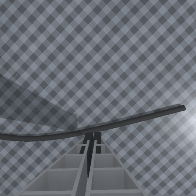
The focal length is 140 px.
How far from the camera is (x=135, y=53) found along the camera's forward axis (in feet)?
0.552

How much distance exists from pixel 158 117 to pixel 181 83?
51 millimetres

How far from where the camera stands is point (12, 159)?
0.189m

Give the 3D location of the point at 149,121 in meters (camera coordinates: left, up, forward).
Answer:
(-0.065, -0.029, 0.176)

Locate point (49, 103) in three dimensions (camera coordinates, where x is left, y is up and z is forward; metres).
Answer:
(0.060, -0.006, 0.179)

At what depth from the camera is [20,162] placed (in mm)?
189

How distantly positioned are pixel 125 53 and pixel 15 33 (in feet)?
0.433

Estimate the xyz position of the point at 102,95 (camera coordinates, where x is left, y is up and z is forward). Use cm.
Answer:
(-0.5, 0.3, 17.5)

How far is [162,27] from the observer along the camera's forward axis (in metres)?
0.164

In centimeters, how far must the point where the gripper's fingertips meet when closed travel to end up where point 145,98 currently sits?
8.2

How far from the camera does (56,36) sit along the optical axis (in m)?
0.170

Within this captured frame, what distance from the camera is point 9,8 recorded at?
0.554 ft

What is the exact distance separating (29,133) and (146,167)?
158 millimetres

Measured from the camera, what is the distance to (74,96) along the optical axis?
177mm

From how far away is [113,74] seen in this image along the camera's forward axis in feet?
0.564

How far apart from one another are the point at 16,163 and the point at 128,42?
0.209m

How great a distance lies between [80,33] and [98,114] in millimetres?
100

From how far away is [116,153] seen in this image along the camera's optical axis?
0.599ft

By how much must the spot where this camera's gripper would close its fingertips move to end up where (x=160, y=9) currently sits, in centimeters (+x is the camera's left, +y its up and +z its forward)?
(-7.7, 14.8, 1.4)

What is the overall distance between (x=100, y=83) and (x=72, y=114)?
53 mm
